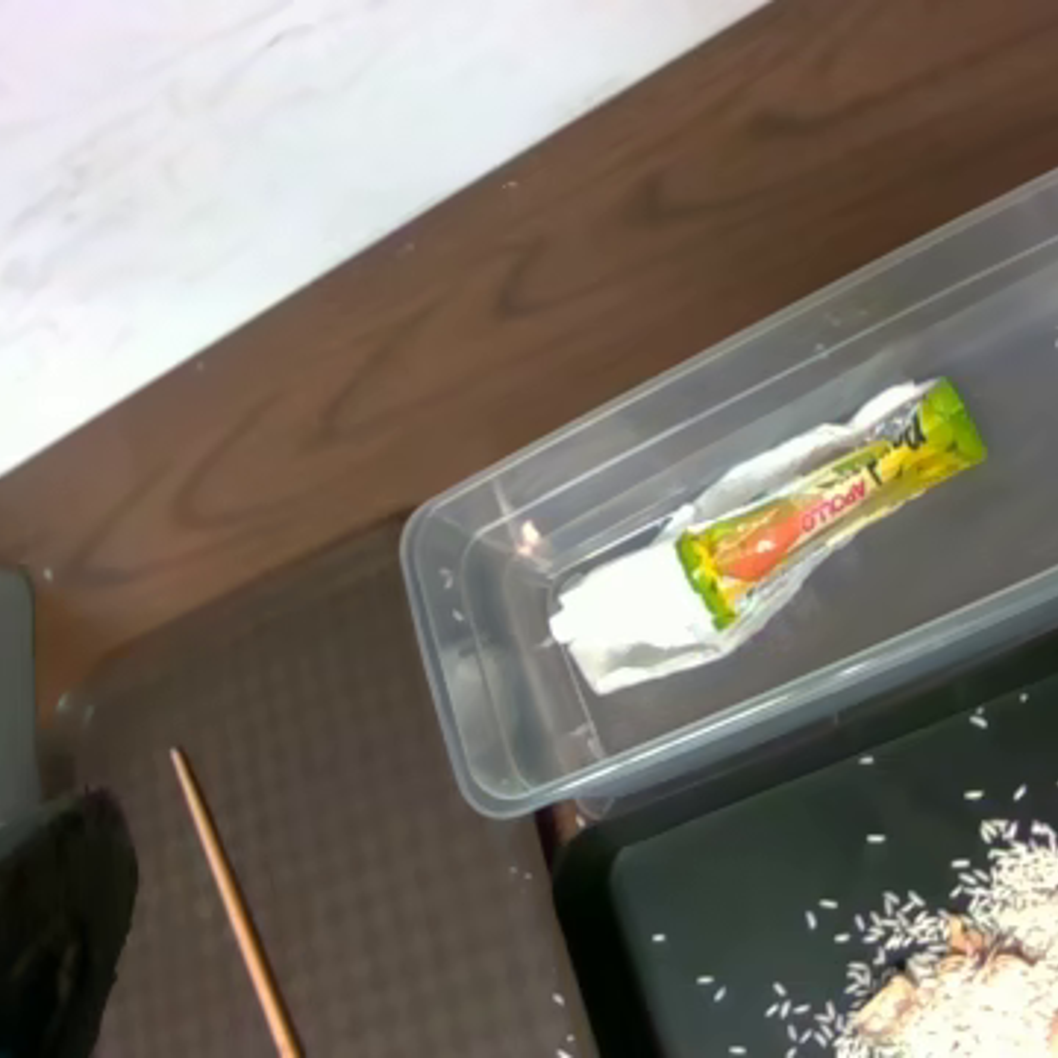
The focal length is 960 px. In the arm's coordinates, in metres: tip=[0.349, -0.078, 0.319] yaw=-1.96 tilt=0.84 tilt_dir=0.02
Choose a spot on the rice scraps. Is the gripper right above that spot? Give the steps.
Rice scraps: at (985, 941)
Going straight down, the gripper lands at: (917, 853)
Gap right in the picture ~ 0.021 m
Gap up in the picture ~ -0.031 m
Picture right, in the arm's axes = (cos(yaw), sin(yaw)) = (cos(-1.96), sin(-1.96)) = (-0.379, -0.925)
Picture up, in the arm's axes = (-sin(yaw), cos(yaw)) = (0.925, -0.379)
Move = gap right * picture right + gap up * picture up = 0.021 * (-0.379, -0.925) + (-0.031) * (0.925, -0.379) = (-0.037, -0.008) m
Target = tip + move = (0.349, -0.078) + (-0.037, -0.008) = (0.312, -0.086) m
Distance to move = sqrt((-0.037)**2 + (-0.008)**2) = 0.038 m
Lined up (within 0.02 m)? 0.038 >= 0.02, so no
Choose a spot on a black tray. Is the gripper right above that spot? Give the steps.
Black tray: at (721, 880)
Going straight down, the gripper lands at: (917, 853)
Gap right in the picture ~ -0.082 m
Gap up in the picture ~ -0.012 m
Picture right, in the arm's axes = (cos(yaw), sin(yaw)) = (cos(-1.96), sin(-1.96)) = (-0.379, -0.925)
Picture up, in the arm's axes = (-sin(yaw), cos(yaw)) = (0.925, -0.379)
Move = gap right * picture right + gap up * picture up = -0.082 * (-0.379, -0.925) + (-0.012) * (0.925, -0.379) = (0.020, 0.080) m
Target = tip + move = (0.349, -0.078) + (0.020, 0.080) = (0.369, 0.002) m
Distance to move = sqrt(0.020**2 + 0.080**2) = 0.082 m
Lined up (within 0.02 m)? 0.082 >= 0.02, so no
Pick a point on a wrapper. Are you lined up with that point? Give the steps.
Wrapper: at (792, 530)
Going straight down, the gripper lands at: (917, 853)
Gap right in the picture ~ -0.038 m
Gap up in the picture ~ 0.132 m
Picture right, in the arm's axes = (cos(yaw), sin(yaw)) = (cos(-1.96), sin(-1.96)) = (-0.379, -0.925)
Picture up, in the arm's axes = (-sin(yaw), cos(yaw)) = (0.925, -0.379)
Move = gap right * picture right + gap up * picture up = -0.038 * (-0.379, -0.925) + 0.132 * (0.925, -0.379) = (0.137, -0.015) m
Target = tip + move = (0.349, -0.078) + (0.137, -0.015) = (0.486, -0.093) m
Distance to move = sqrt(0.137**2 + (-0.015)**2) = 0.138 m
Lined up (within 0.02 m)? 0.138 >= 0.02, so no
